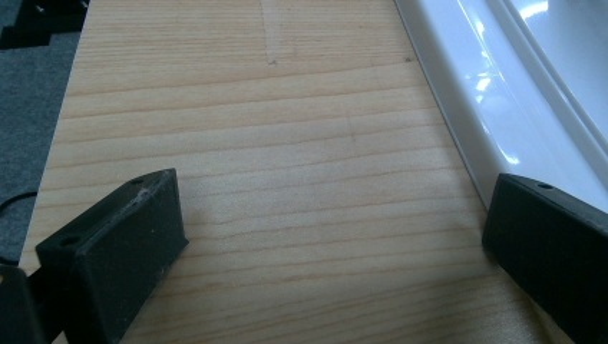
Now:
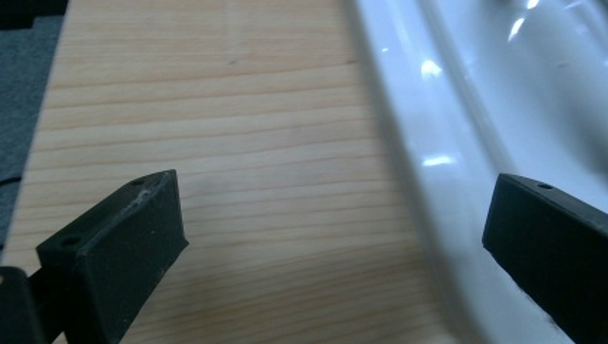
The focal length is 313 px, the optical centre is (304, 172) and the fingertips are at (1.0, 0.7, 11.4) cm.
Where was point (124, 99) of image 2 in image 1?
[152, 106]
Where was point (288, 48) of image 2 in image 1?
[336, 45]
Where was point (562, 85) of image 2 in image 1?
out of view
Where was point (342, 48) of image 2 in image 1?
[397, 44]
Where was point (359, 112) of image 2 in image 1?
[425, 116]
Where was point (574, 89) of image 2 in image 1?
out of view
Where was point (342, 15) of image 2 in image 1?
[393, 8]
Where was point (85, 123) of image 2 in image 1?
[110, 134]
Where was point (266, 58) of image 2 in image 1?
[311, 57]
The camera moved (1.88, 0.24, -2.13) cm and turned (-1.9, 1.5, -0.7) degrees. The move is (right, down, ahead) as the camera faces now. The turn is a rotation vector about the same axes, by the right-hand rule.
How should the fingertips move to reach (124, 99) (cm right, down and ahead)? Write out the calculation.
Same point in image 1: (152, 106)
Lens distortion: small
Corrected for the turn = (152, 106) rotated by (1.9, -1.5, 0.7) degrees = (141, 92)
Disparity in x = 141 − 124 = 17 px
Pixels from centre = 141 − 304 = -163 px
Depth = (focal length × move right − pixels from centre × move ahead) ÷ disparity = (313 × 1.88 − (-163) × (-2.13)) ÷ 17 = (588.44 − 347.19) ÷ 17 = 241.25 ÷ 17 = 14.2 cm
Right of the camera = (x − centre x) × depth ÷ focal length = (124 − 304) × 14.2 ÷ 313 = -8.2 cm
Down from the camera = (y − centre y) × depth ÷ focal length = (99 − 172) × 14.2 ÷ 313 = -3.3 cm
Offset = (right, down, depth) − fingertips = (-8.2, -3.3, 14.2) − (1.0, 0.7, 11.4) = (-9.2, -4.0, 2.8) cm
Is that point where the fingertips would close? no
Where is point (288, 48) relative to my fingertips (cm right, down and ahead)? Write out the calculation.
Same point in image 1: (336, 45)
Lens distortion: small
Corrected for the turn = (336, 45) rotated by (1.9, -1.5, 0.7) degrees = (330, 33)
Disparity in x = 330 − 288 = 42 px
Pixels from centre = 330 − 304 = 26 px
Depth = (focal length × move right − pixels from centre × move ahead) ÷ disparity = (313 × 1.88 − 26 × (-2.13)) ÷ 42 = (588.44 − (-55.38)) ÷ 42 = 643.82 ÷ 42 = 15.3 cm
Right of the camera = (x − centre x) × depth ÷ focal length = (288 − 304) × 15.3 ÷ 313 = -0.8 cm
Down from the camera = (y − centre y) × depth ÷ focal length = (48 − 172) × 15.3 ÷ 313 = -6.1 cm
Offset = (right, down, depth) − fingertips = (-0.8, -6.1, 15.3) − (1.0, 0.7, 11.4) = (-1.8, -6.8, 3.9) cm
Is that point where the fingertips would close? no
